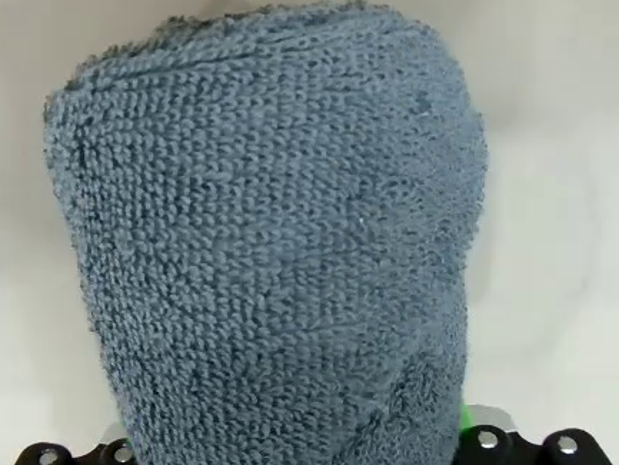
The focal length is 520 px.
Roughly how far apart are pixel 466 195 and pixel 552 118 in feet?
0.233

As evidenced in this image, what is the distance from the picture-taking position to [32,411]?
0.476 feet

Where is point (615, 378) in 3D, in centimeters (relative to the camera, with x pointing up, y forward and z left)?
(-5.8, 17.6, -12.2)

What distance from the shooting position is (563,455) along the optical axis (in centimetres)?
9.2

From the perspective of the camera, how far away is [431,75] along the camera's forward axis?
7.8 centimetres

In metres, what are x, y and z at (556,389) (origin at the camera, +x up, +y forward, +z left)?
(-0.057, 0.169, -0.090)

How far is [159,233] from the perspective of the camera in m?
0.071

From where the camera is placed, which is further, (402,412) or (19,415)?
(19,415)

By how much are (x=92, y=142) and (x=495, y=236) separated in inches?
4.46

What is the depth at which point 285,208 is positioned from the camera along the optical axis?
7.2cm

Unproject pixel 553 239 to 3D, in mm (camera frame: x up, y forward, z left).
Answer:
(-2, 148, -75)

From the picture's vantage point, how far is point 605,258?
0.155 metres

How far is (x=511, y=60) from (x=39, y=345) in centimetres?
15.8

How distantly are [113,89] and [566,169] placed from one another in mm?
128

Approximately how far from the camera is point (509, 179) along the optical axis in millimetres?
138

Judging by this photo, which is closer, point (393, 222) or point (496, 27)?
point (393, 222)

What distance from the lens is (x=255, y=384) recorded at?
0.252 ft

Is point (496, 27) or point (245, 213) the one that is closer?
point (245, 213)

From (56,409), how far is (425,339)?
125mm

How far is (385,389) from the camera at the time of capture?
82 millimetres

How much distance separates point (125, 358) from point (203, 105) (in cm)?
4.1
